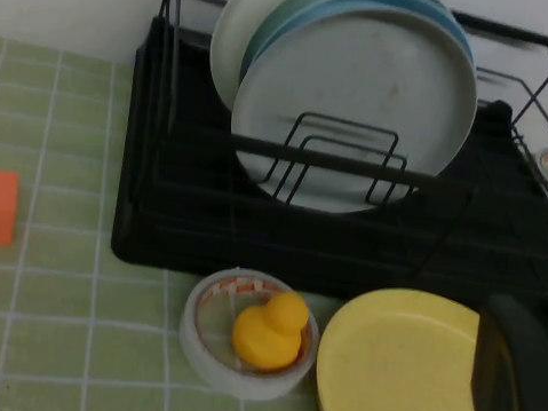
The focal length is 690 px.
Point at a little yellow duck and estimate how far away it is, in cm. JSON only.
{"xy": [265, 331], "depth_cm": 46.5}
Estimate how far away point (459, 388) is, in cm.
51.2
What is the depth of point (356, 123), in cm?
56.1
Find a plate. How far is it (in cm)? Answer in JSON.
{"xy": [396, 348], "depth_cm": 52.1}
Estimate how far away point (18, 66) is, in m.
0.65
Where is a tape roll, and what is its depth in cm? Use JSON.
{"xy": [233, 380], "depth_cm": 44.1}
